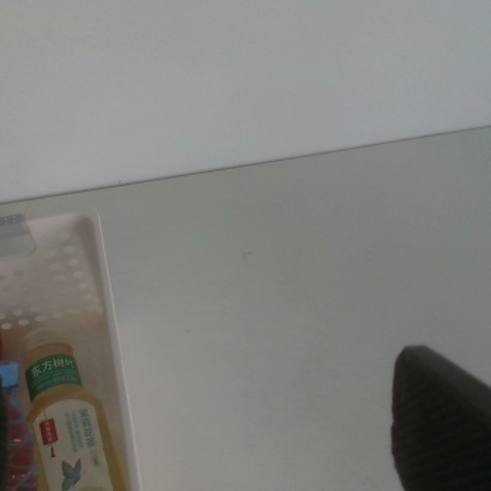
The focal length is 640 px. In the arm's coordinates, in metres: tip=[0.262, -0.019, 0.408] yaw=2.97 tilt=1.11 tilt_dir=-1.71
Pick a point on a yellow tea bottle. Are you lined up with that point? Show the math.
Yellow tea bottle: at (67, 426)
Spot straight below the gripper: below the picture
Error right in the picture ≈ -0.120 m
Error up in the picture ≈ 0.147 m
Picture right, in the arm's axes = (cos(yaw), sin(yaw)) = (cos(2.97), sin(2.97)) = (-0.985, 0.171)
Picture up, in the arm's axes = (-sin(yaw), cos(yaw)) = (-0.171, -0.985)
Move = error right × picture right + error up × picture up = -0.120 × (-0.985, 0.171) + 0.147 × (-0.171, -0.985) = (0.093, -0.165) m
Target = tip + move = (0.262, -0.019) + (0.093, -0.165) = (0.355, -0.184) m
Distance to move = √(0.093² + (-0.165)²) = 0.189 m
Lined up (within 0.02 m)? 0.189 ≥ 0.02, so no
